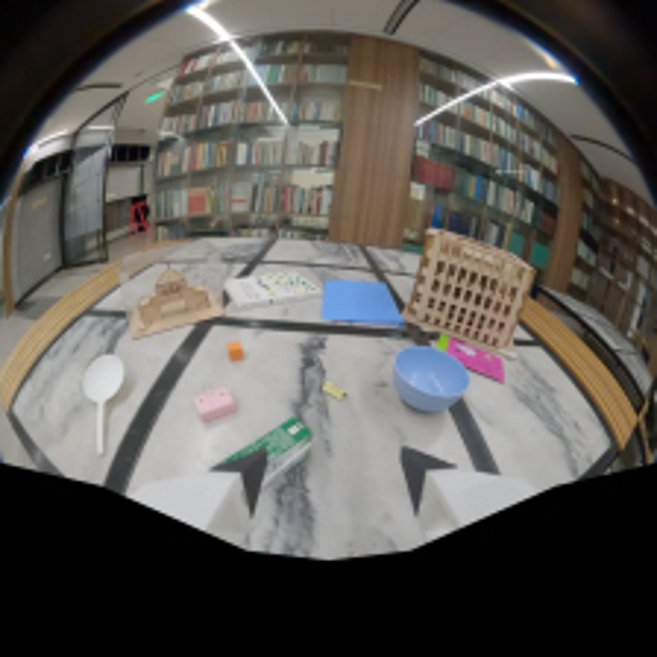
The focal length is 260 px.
From where the picture was taken, the wooden crate at (470,285) is about 63.3 cm away.
Straight-line distance, the pink card at (476,359) to the spot at pixel (397,212): 200.2 cm.
The straight-line distance between the wooden model at (171,303) and the green tube-like pack at (280,441) is 51.2 cm.
Relative to the camera, the wooden model at (171,303) sits at a depth of 59.3 cm.
The distance from the camera to the marble table at (353,505) is 27.4 cm.
Looking through the camera, the pink card at (476,359) is about 58.9 cm away.
In this image, the depth of the orange cube at (236,350) is roughly 50.2 cm.
Relative to the camera, the green tube-like pack at (280,441) sits at a depth of 29.7 cm.
